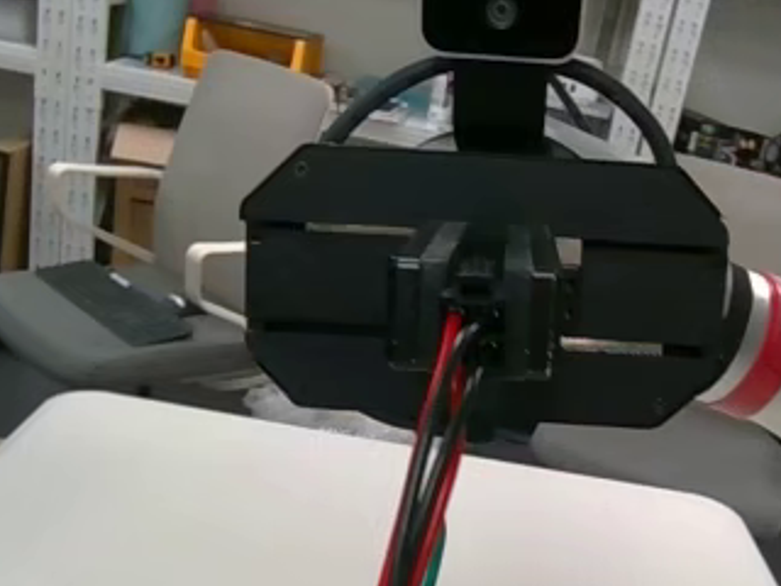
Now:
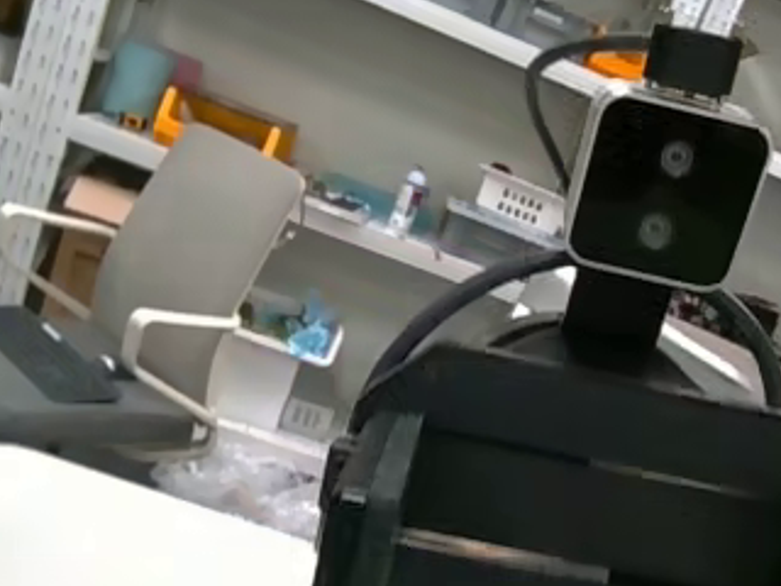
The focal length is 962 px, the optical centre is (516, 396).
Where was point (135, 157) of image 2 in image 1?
[168, 95]
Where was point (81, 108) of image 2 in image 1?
[109, 56]
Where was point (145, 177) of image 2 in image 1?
[179, 112]
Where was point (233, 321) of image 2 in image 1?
hidden
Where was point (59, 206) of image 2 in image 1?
[107, 157]
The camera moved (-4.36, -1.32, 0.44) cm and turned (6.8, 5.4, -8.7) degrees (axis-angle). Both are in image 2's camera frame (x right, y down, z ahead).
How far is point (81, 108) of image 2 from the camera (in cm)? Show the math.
Same point in image 1: (109, 56)
Lens distortion: small
With the camera's turn undone = (109, 56) rotated by (-6.8, -5.4, 8.7) degrees = (65, 104)
Shift in x = 65 - 81 = -16 px
Pixels from centre = 65 - 516 = -451 px
Depth = (focal length * move right - pixels from centre * move ahead) / shift = (962 * (-4.36) - (-451) * 0.44) / (-16) = (-4194.32 - (-198.44)) / (-16) = -3995.88 / (-16) = 249.7 cm
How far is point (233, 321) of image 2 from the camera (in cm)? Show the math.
Same point in image 1: hidden, so can't triangulate
Estimated depth ~ 180.5 cm
